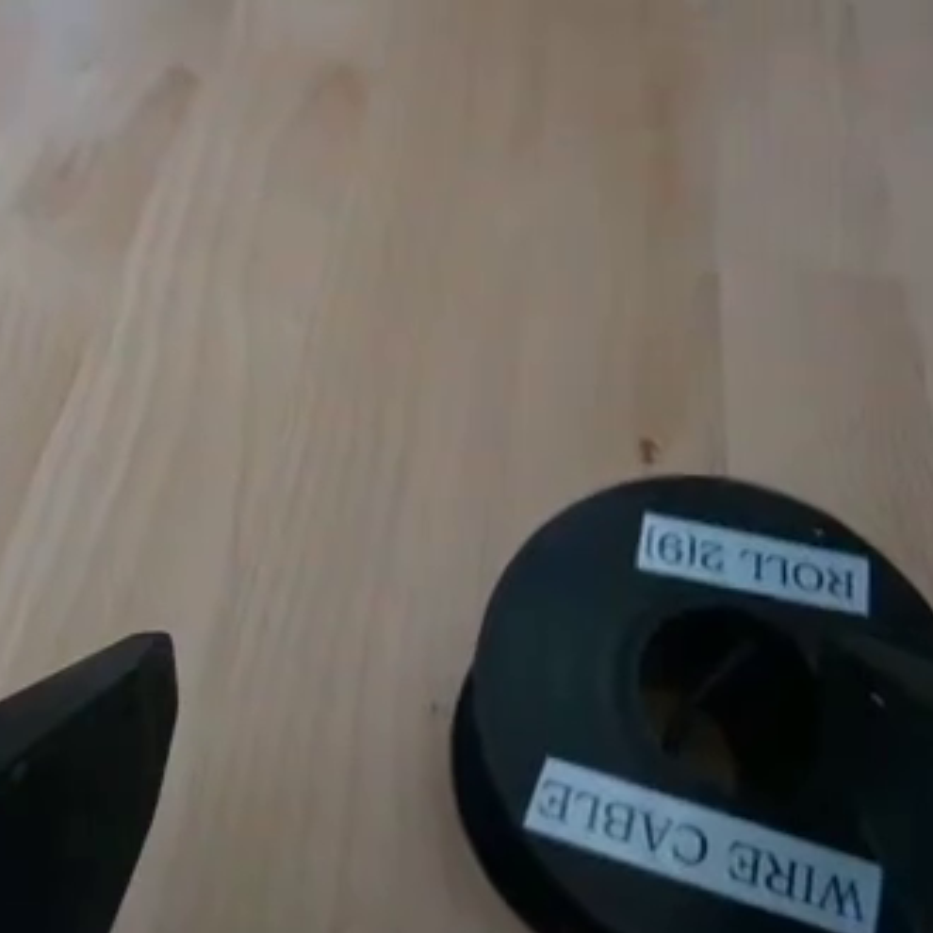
1. How far are the tips of the gripper jaws from the round black spool?
A: 10.9 cm B: 2.3 cm C: 1.0 cm D: 5.0 cm
B
